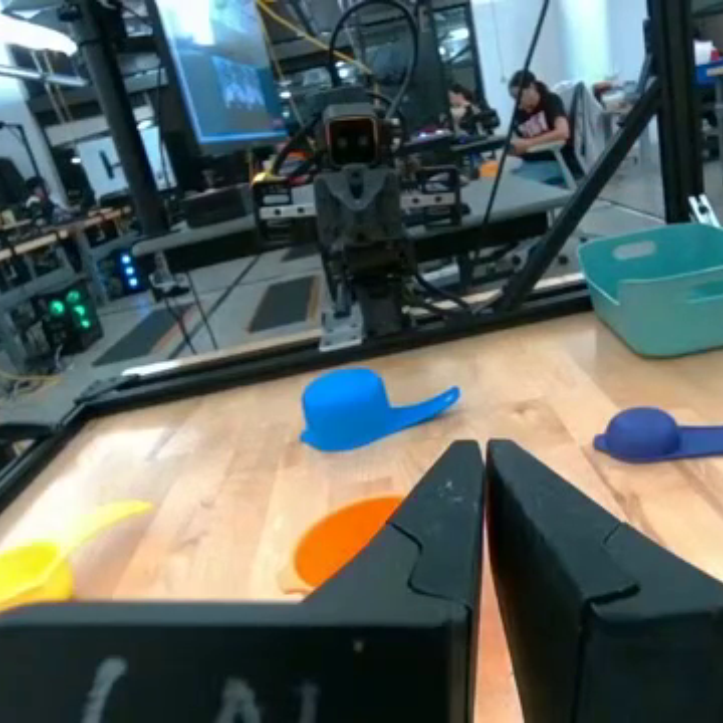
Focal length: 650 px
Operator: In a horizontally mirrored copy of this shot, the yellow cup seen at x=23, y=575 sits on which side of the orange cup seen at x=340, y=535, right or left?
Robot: right
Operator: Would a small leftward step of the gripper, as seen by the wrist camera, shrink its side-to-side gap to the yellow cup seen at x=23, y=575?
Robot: yes
